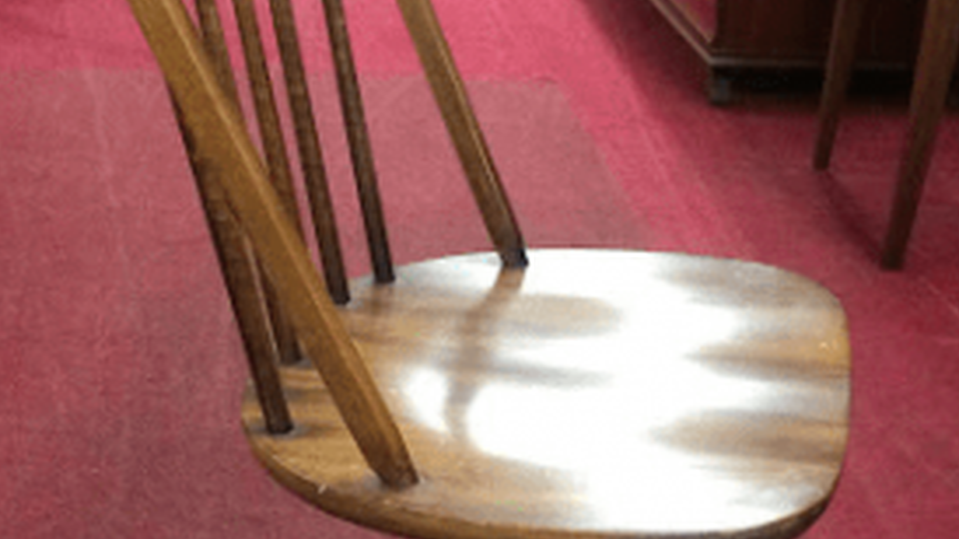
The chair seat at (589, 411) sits 1.66 m from the camera.
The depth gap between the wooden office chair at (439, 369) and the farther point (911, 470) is 0.76 m.
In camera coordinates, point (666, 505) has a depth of 1.53 m.
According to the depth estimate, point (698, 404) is 1.67 m from the camera.
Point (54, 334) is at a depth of 2.68 m.
